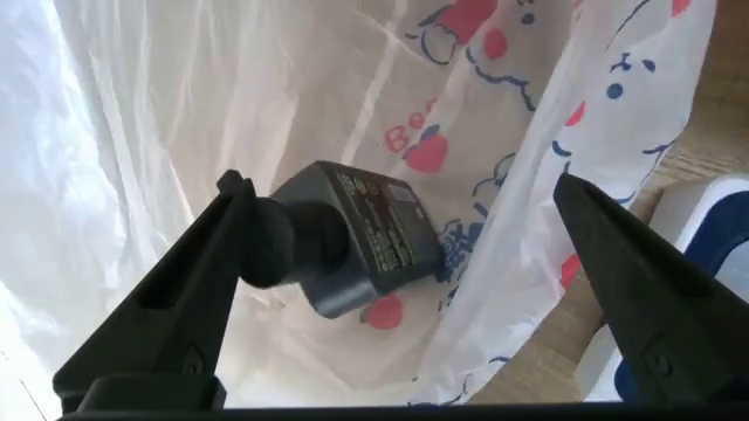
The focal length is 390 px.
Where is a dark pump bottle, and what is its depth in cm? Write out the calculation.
Position in the image: (349, 235)
Opposite edges: (301, 171), (362, 304)
Span in the image = √((362 - 301)² + (304 - 171)²) = 146 px
Actual span ≈ 6.0 cm
Depth = focal length · actual span / span in the image = 390 · 6.0 / 146 = 16.0 cm
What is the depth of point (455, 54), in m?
0.232
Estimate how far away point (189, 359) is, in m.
0.078
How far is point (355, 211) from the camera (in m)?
0.163
